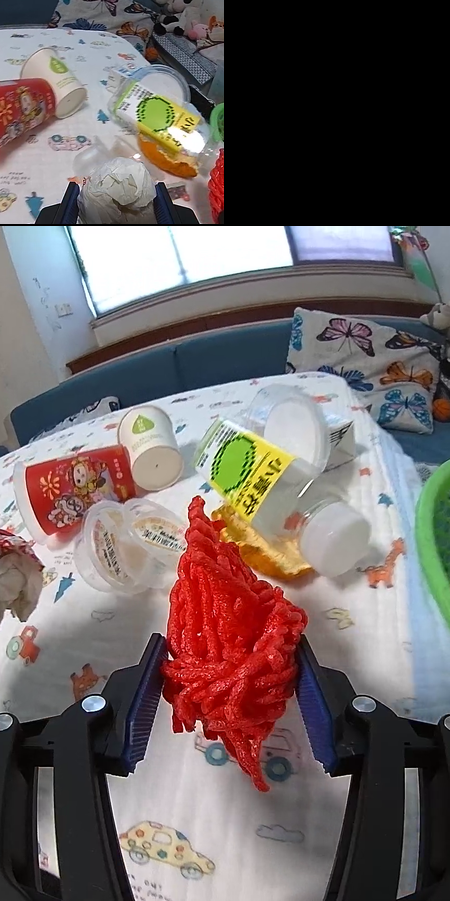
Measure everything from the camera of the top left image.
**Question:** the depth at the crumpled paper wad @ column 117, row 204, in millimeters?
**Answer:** 99 mm.

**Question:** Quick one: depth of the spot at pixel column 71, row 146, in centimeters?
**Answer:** 27.1 cm.

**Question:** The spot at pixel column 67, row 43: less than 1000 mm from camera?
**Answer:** Yes.

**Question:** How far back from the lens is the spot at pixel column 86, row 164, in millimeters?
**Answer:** 208 mm.

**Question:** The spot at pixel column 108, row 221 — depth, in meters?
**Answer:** 0.100 m.

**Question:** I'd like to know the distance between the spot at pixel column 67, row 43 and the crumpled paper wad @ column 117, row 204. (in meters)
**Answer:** 0.482 m.

